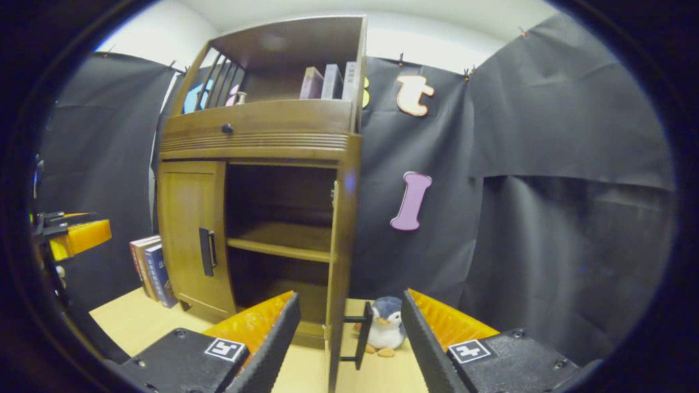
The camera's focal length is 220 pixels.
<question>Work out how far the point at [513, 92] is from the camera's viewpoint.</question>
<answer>55.7 cm</answer>
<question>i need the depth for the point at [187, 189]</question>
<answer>44.6 cm</answer>
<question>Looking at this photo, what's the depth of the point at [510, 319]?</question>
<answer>43.5 cm</answer>
